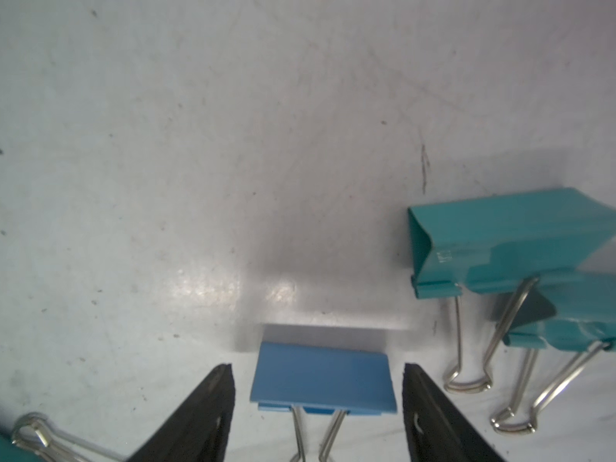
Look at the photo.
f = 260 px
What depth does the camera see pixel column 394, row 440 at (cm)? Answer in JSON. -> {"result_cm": 12.0}
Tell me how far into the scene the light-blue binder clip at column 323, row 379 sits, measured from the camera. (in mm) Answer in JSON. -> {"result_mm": 93}
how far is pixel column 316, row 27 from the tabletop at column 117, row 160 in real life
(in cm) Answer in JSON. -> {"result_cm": 6.7}
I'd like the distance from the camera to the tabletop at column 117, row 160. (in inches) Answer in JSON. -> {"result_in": 3.1}
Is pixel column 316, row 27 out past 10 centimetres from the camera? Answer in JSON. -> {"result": false}
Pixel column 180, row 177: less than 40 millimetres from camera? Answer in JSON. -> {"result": false}
